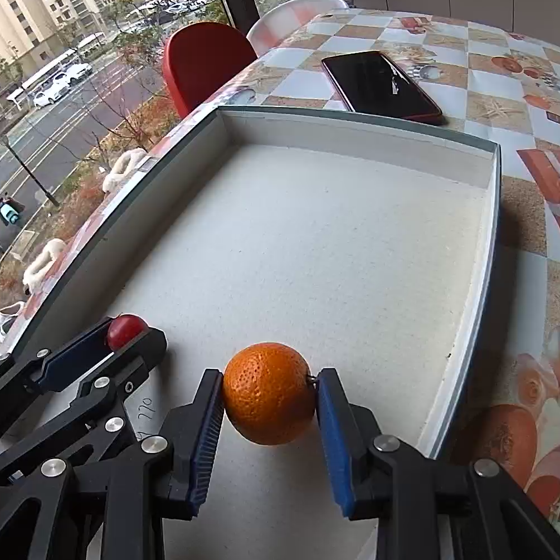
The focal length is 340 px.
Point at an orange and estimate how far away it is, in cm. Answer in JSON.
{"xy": [269, 392], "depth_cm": 10.6}
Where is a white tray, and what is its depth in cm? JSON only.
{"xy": [471, 158], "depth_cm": 16.5}
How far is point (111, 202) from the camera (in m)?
0.261
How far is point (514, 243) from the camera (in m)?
0.156
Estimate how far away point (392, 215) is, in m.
0.184
